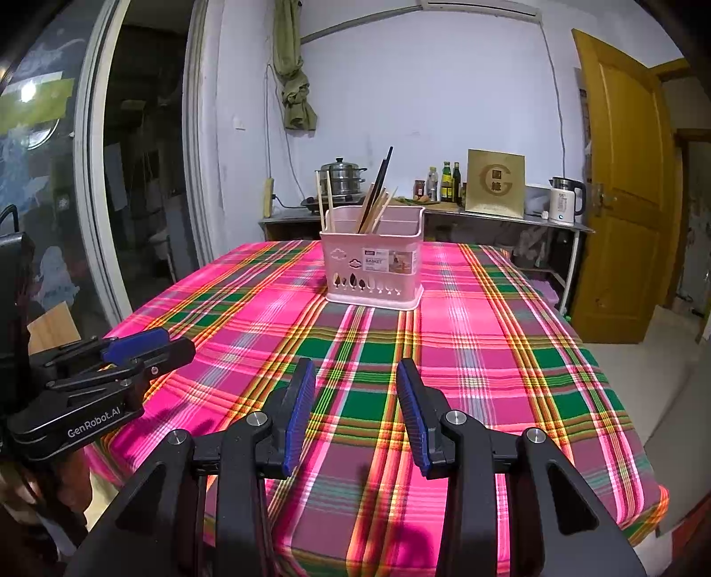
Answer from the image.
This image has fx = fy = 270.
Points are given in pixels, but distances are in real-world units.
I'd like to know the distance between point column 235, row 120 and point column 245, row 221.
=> 22 inches
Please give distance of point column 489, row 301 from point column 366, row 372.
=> 10 inches
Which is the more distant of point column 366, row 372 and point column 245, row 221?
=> point column 245, row 221
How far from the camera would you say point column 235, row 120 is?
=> 43 inches
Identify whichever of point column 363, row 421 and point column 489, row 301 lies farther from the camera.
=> point column 489, row 301
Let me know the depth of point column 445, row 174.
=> 57 inches
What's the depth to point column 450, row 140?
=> 55 inches
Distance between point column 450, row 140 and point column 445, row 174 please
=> 9 inches
